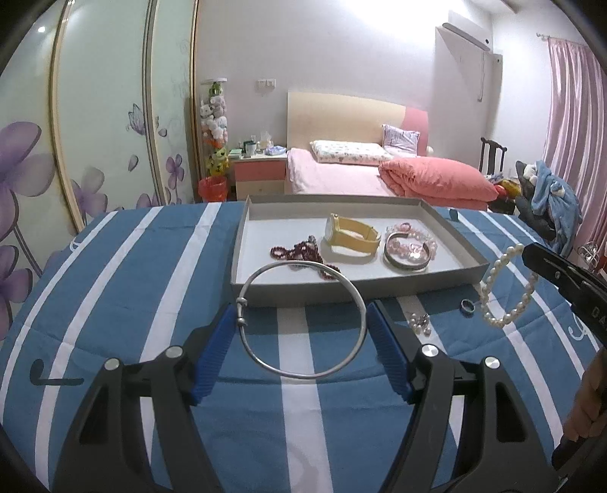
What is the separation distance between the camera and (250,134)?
1.983 meters

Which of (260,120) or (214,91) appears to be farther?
(260,120)

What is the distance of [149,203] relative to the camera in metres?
1.216

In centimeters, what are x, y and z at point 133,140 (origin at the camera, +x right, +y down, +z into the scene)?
(-94.5, -59.7, 94.9)

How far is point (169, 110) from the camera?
1.290 meters

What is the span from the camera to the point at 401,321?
21.6 centimetres

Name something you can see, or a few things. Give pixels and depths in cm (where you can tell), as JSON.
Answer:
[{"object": "grey tray", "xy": [448, 231], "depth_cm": 33.5}, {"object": "metal cuff", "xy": [405, 266], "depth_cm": 27.6}, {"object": "yellow watch", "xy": [351, 237], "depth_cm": 29.2}, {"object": "silver bangle", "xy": [304, 321]}, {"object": "pink bead bracelet", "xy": [412, 241]}, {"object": "striped bedcover", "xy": [159, 288], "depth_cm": 23.5}]

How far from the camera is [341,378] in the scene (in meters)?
0.168

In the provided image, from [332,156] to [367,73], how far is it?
3.461 feet

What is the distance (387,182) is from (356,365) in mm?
1484

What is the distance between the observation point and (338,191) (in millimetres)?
1298

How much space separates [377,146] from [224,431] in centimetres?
228.4

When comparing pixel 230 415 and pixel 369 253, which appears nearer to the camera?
pixel 230 415

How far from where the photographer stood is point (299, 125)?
6.346ft

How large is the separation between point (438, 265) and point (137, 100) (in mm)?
1557

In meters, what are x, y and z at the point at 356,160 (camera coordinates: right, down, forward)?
(0.433, -0.692, 1.742)

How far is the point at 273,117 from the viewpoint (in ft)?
6.306

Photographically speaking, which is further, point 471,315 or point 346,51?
point 346,51
